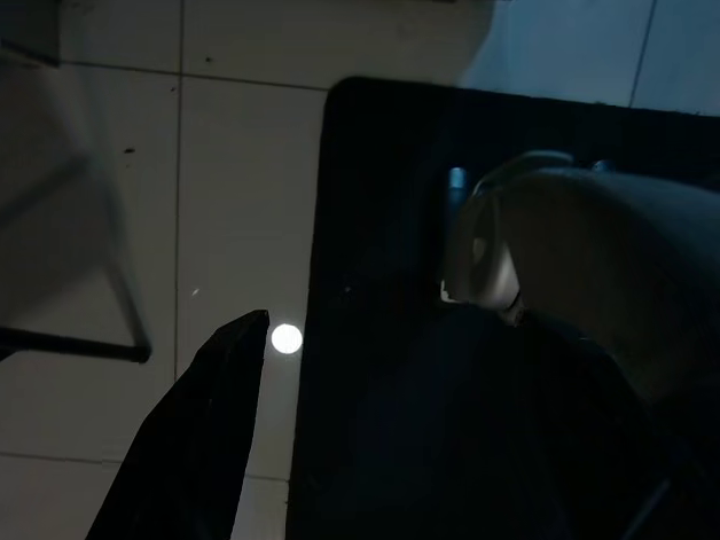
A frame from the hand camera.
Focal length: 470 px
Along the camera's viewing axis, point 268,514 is 0.74 metres out.
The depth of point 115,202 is 0.65 metres.
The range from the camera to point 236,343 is 0.09 metres.
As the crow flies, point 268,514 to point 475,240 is 0.62 metres.
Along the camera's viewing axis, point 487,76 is 0.59 metres out.
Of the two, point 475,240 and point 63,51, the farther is point 63,51.
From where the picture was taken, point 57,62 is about 0.61 metres away.
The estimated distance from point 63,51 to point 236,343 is 0.69 metres.
